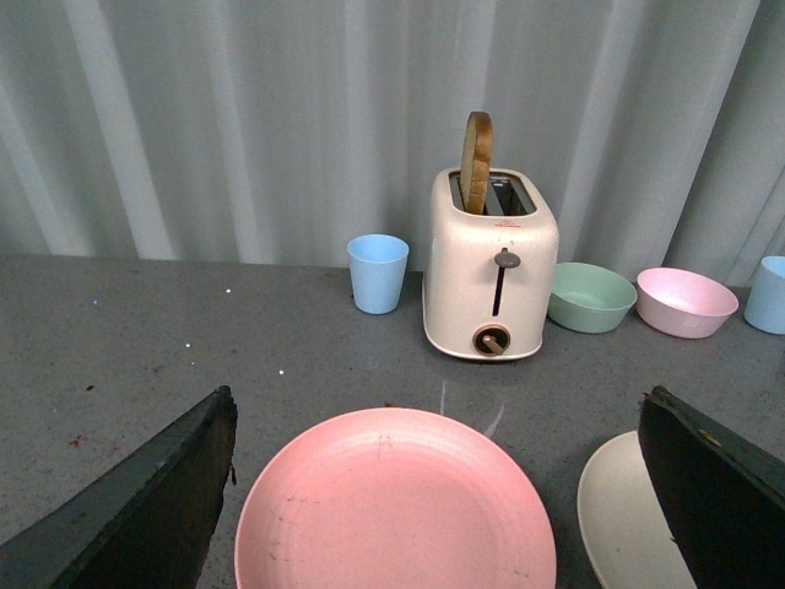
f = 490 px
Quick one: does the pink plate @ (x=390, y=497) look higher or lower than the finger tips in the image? lower
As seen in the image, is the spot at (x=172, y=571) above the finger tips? no
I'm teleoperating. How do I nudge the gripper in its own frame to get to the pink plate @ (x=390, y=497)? left 0.010 m / down 0.279 m / forward 0.196 m
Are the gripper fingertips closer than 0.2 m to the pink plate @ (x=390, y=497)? no
